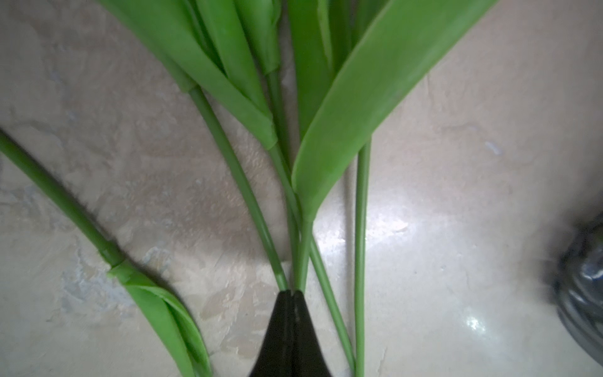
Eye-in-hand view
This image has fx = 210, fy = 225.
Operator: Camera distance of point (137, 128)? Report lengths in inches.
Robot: Depth: 3.5 in.
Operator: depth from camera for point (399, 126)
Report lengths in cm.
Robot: Maybe 8.9 cm.
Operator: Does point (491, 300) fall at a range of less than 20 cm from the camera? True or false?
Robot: true
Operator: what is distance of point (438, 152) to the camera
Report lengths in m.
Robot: I'd say 0.092 m.
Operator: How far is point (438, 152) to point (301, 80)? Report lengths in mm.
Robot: I'd say 67 mm.
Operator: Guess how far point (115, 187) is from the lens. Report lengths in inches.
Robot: About 3.8 in from the camera.
